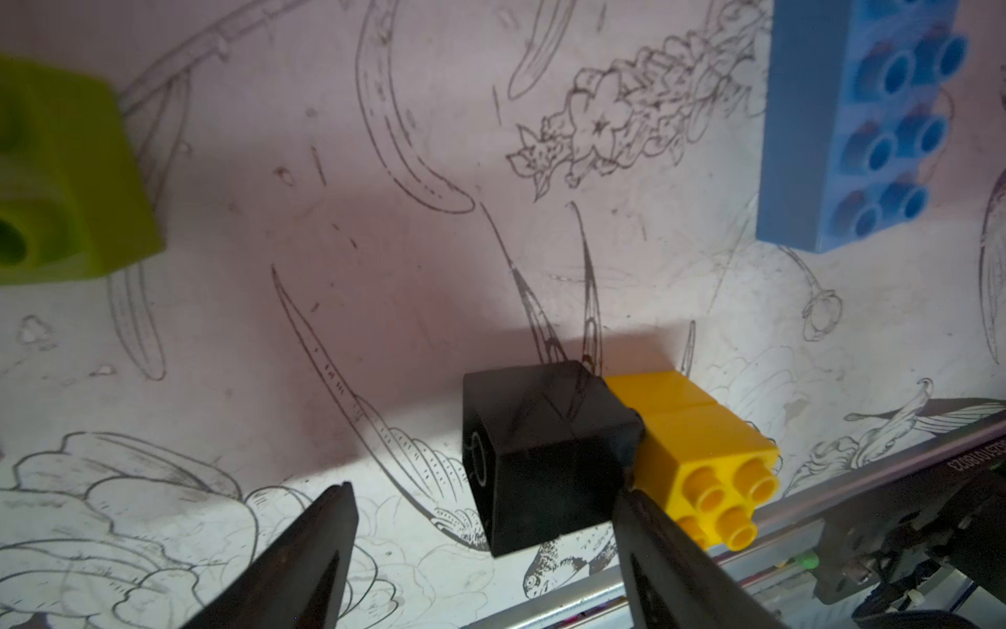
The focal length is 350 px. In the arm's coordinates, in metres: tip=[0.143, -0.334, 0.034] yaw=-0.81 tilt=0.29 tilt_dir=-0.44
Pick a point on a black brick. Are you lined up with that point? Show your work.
Black brick: at (538, 457)
Going straight down, the gripper lands at: (488, 509)
Offset right in the picture ≈ 0.010 m
Offset up in the picture ≈ 0.022 m
Picture right, in the arm's axes = (cos(yaw), sin(yaw)) = (cos(-0.81), sin(-0.81)) = (0.689, -0.724)
Picture up, in the arm's axes = (-sin(yaw), cos(yaw)) = (0.724, 0.689)
Move = offset right × picture right + offset up × picture up = 0.010 × (0.689, -0.724) + 0.022 × (0.724, 0.689) = (0.023, 0.008) m
New position = tip + move = (0.143, -0.334) + (0.023, 0.008) = (0.166, -0.326) m
Length of the move = √(0.023² + 0.008²) = 0.024 m
Lined up (within 0.02 m)? 0.024 ≥ 0.02, so no
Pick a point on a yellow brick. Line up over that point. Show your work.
Yellow brick: at (702, 452)
Going straight down, the gripper lands at: (488, 509)
Offset right in the picture ≈ 0.054 m
Offset up in the picture ≈ 0.016 m
Picture right, in the arm's axes = (cos(yaw), sin(yaw)) = (cos(-0.81), sin(-0.81)) = (0.689, -0.724)
Picture up, in the arm's axes = (-sin(yaw), cos(yaw)) = (0.724, 0.689)
Move = offset right × picture right + offset up × picture up = 0.054 × (0.689, -0.724) + 0.016 × (0.724, 0.689) = (0.049, -0.028) m
New position = tip + move = (0.143, -0.334) + (0.049, -0.028) = (0.192, -0.362) m
Length of the move = √(0.049² + (-0.028)²) = 0.056 m
Lined up before moving (within 0.02 m)? 0.056 ≥ 0.02, so no
